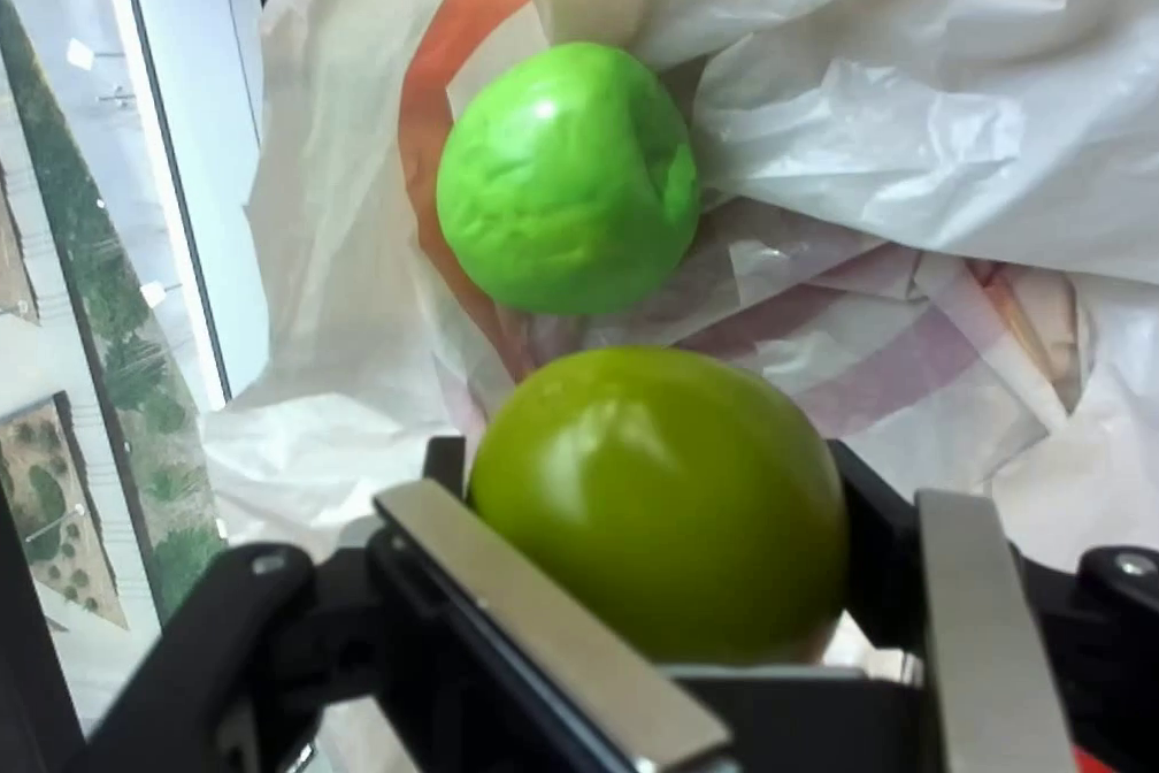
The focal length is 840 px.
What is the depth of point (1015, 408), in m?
0.27
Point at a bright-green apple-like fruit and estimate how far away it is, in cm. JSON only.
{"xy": [568, 182], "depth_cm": 21.3}
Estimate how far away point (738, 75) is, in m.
0.25
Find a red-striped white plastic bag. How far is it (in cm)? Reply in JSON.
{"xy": [903, 165], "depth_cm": 22.9}
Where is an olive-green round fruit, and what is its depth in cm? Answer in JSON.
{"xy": [661, 487], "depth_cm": 12.4}
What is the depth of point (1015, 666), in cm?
8.7
